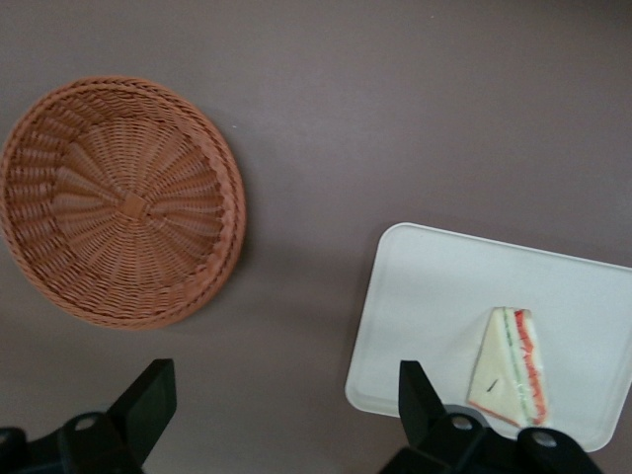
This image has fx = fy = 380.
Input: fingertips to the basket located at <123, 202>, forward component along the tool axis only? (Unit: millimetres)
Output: 328 mm ahead.
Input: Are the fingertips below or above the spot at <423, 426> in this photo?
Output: In the photo, the fingertips are above the spot at <423, 426>.
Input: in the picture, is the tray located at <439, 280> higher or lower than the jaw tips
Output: The tray located at <439, 280> is higher in the picture.
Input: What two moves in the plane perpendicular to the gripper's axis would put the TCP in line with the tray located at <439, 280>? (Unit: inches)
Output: To line the gripper up with the tray located at <439, 280> in its own frame, it should move 7 in right and 2 in down.
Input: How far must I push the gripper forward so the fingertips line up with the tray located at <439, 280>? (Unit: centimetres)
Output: Approx. 33 cm.
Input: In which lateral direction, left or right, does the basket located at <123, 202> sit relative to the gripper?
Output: Hmm, left.
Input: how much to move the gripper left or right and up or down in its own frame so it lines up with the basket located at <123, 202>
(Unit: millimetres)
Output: It's 230 mm left and 48 mm up in the gripper's frame.
